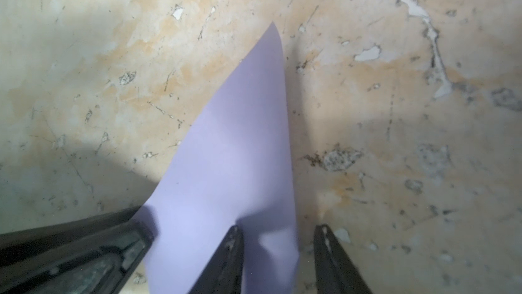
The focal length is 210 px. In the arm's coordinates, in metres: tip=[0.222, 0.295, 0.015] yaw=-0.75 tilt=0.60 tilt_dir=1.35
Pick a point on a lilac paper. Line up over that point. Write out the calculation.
Lilac paper: pixel (226, 182)
Going straight down, the gripper lands at: (277, 232)
Gap right in the picture: about -0.027 m
Gap up in the picture: about 0.020 m
Picture right, in the arm's axes = (cos(yaw), sin(yaw)) = (cos(-0.75), sin(-0.75)) = (0.732, -0.682)
Picture up, in the arm's axes = (-sin(yaw), cos(yaw)) = (0.682, 0.732)
Move = gap right * picture right + gap up * picture up = -0.027 * (0.732, -0.682) + 0.020 * (0.682, 0.732) = (-0.006, 0.033) m
New position = tip + move = (0.222, 0.295) + (-0.006, 0.033) = (0.216, 0.328) m
Distance to move = sqrt((-0.006)^2 + 0.033^2) = 0.034 m
Already lined up (within 0.02 m)? 0.034 >= 0.02, so no
